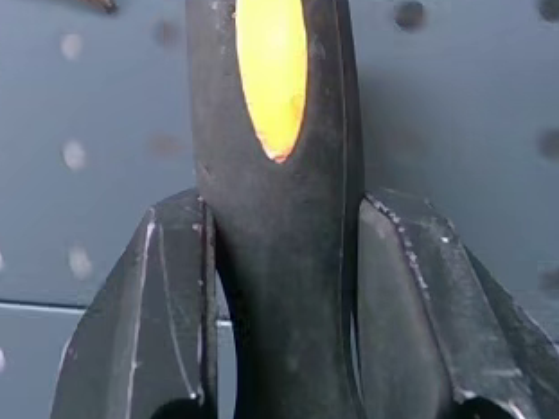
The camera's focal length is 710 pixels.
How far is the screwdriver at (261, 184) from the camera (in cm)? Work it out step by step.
Actual size ≈ 2.1 cm
Edge pixels: (197, 188), (362, 178)
Apparent size = √((362 − 197)² + (188 − 178)²) = 165 px
Distance from the camera = focal length × actual size ÷ apparent size = 710 × 2.1 ÷ 165 = 9.0 cm
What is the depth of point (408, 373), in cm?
7.1
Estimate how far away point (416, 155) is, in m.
0.131
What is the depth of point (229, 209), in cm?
9.0
